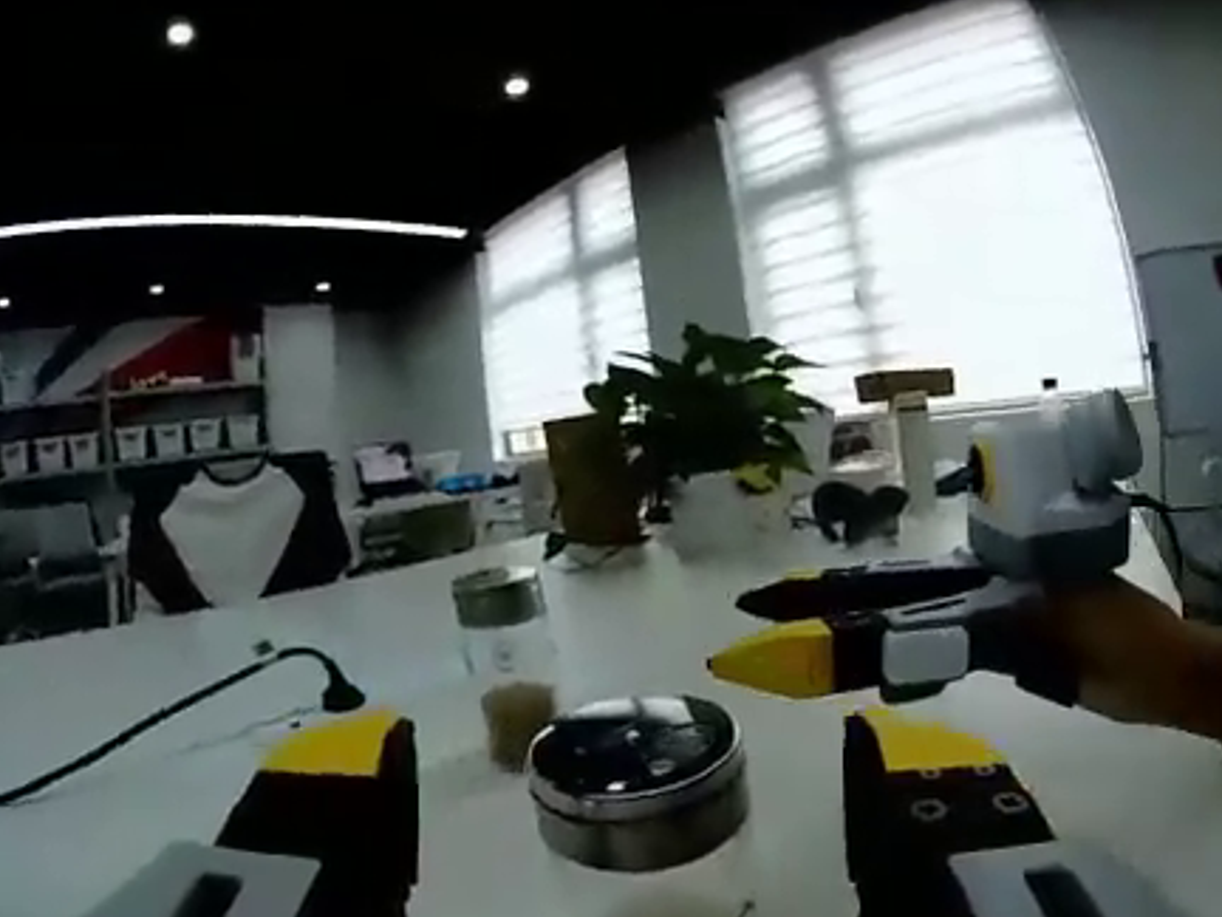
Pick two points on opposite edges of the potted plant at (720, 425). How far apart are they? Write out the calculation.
Physical size: about 28.3 cm
Opposite edges: (634, 474), (790, 386)
Size in the image = sqrt((790 - 634)^2 + (474 - 386)^2) = 179 px
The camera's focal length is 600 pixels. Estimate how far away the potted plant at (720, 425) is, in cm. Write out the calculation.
Distance = focal length * physical size / size in the image = 600 * 28.3 / 179 = 94.9 cm
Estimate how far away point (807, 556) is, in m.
0.81
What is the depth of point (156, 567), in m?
0.84
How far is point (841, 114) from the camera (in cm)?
222.4
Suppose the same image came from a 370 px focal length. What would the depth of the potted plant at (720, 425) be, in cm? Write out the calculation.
Distance = focal length * physical size / size in the image = 370 * 28.3 / 179 = 58.5 cm
